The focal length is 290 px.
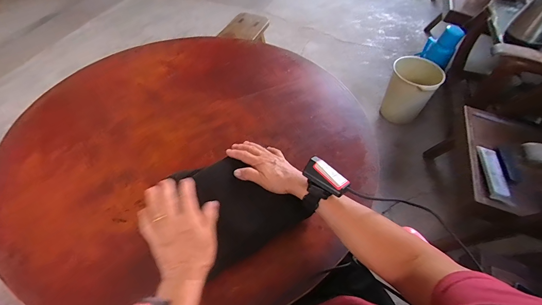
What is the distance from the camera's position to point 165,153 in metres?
0.613

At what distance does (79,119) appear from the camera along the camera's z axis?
639 mm

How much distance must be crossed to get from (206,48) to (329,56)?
39.51 inches

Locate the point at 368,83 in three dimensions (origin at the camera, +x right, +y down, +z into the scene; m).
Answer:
(0.516, -0.363, 1.514)

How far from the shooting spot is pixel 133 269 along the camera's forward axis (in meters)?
0.468

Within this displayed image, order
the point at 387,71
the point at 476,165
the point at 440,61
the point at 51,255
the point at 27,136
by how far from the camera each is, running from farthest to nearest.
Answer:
the point at 387,71, the point at 440,61, the point at 476,165, the point at 27,136, the point at 51,255

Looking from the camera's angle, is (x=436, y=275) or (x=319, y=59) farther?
(x=319, y=59)

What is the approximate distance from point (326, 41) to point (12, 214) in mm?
1579

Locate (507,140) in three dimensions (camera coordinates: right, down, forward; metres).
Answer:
(0.823, -0.042, 0.997)

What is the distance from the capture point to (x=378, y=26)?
1.864m

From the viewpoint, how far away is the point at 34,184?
0.549 meters

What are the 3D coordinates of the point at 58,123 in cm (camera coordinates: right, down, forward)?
(-46.6, -6.3, 62.9)

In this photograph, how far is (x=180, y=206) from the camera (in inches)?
16.17

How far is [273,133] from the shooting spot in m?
0.656

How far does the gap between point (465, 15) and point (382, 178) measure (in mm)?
979

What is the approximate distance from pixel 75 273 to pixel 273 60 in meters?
0.665

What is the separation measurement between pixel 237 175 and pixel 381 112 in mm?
1079

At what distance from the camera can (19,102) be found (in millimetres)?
1327

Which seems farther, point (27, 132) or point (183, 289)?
point (27, 132)

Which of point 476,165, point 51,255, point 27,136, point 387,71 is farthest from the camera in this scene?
point 387,71

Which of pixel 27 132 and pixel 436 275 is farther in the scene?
pixel 27 132

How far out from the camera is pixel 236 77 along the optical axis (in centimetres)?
75.4

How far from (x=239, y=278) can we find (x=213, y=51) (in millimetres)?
614
